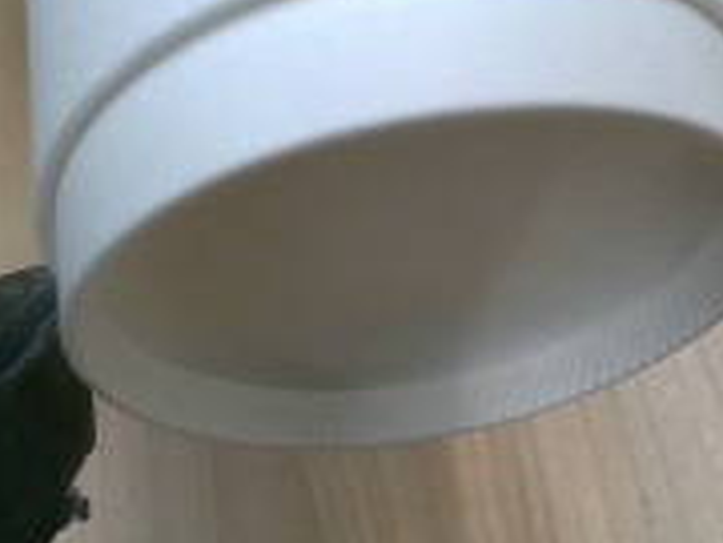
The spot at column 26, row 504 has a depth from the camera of 7.8 centimeters.
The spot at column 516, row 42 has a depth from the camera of 7.0 centimeters.
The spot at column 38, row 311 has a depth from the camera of 8.4 centimeters.
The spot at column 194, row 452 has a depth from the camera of 20.3 centimeters.
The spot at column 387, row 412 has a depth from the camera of 11.6 centimeters.
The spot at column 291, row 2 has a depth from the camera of 7.1 centimeters.
